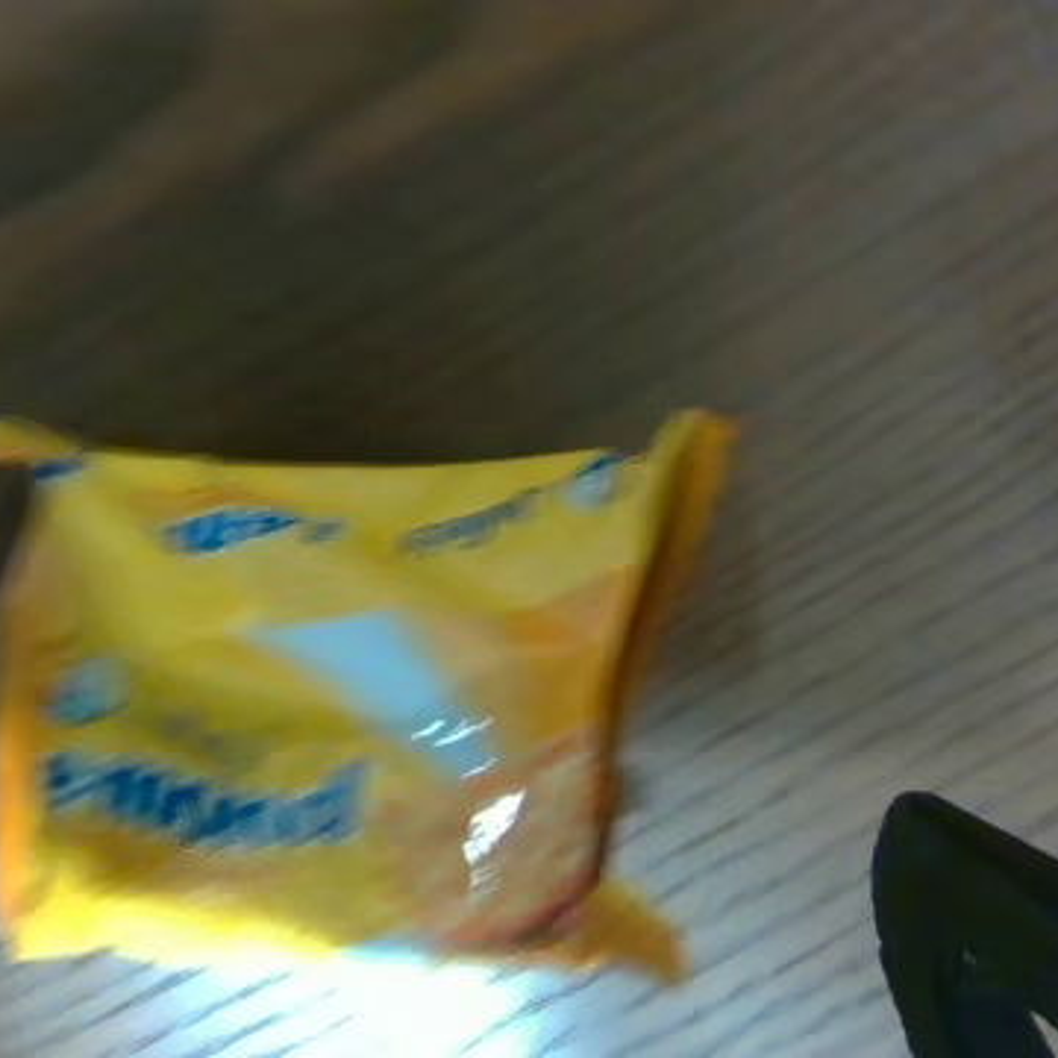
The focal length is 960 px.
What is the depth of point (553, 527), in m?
0.089
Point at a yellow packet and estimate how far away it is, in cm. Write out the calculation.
Pixel: (315, 648)
Edge pixels: (337, 465), (337, 950)
Size in the image = 950 - 465 = 485 px
Real size: about 4.6 cm
Distance from the camera = focal length * real size / size in the image = 960 * 4.6 / 485 = 9.1 cm
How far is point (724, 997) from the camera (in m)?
0.123
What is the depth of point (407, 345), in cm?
10.8
